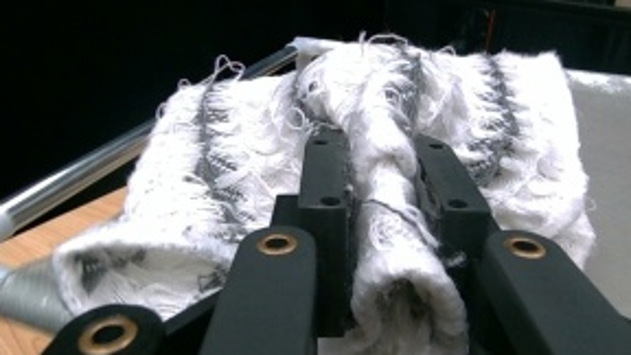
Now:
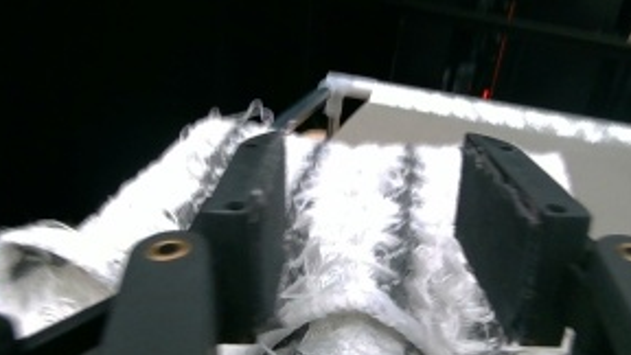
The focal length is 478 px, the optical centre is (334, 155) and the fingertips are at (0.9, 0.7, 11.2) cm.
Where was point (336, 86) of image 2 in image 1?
[302, 46]
